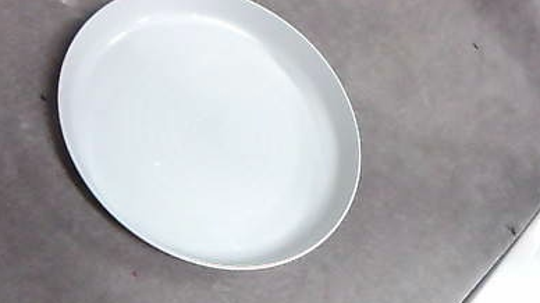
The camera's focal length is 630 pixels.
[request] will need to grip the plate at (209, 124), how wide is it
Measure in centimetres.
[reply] My estimate is 18.8 cm.
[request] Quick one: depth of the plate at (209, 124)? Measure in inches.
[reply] About 15.2 in from the camera.
